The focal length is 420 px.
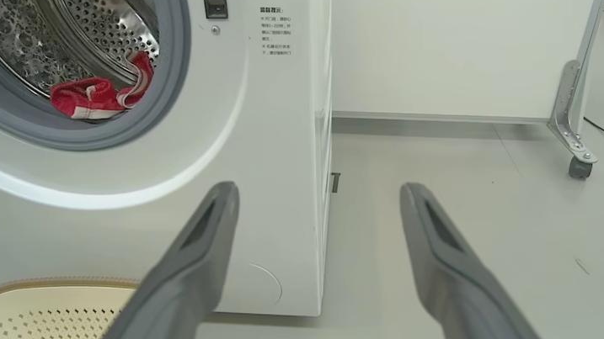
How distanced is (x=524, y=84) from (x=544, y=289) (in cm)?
51.4

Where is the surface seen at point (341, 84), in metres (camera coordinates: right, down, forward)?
(0.098, -0.209, 1.014)

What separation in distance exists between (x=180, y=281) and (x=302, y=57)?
328 mm

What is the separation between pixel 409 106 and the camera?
3.395 feet

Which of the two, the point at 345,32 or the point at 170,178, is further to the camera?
the point at 345,32

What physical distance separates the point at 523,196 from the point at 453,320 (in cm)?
91.2

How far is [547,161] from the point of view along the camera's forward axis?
3.196ft

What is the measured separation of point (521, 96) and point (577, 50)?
149mm

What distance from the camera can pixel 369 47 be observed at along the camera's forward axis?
95.3 cm

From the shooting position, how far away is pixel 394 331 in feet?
1.97

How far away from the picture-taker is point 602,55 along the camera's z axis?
5.250 feet

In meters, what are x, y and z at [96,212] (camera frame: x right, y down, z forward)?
(-0.249, 0.052, 0.503)

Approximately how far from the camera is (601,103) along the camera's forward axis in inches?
48.40

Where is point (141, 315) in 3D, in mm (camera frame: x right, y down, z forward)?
(-25, 23, 66)

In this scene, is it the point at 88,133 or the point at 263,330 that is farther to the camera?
the point at 263,330

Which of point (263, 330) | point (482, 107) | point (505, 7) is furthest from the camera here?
point (482, 107)

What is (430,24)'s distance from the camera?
2.966 feet

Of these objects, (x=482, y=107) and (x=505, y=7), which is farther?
(x=482, y=107)

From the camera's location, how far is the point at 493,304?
68 mm

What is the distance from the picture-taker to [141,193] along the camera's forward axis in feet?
1.64

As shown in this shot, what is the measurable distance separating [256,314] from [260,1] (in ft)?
1.40

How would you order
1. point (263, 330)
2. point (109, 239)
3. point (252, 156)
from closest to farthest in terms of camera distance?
point (252, 156), point (109, 239), point (263, 330)

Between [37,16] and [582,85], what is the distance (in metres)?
1.12
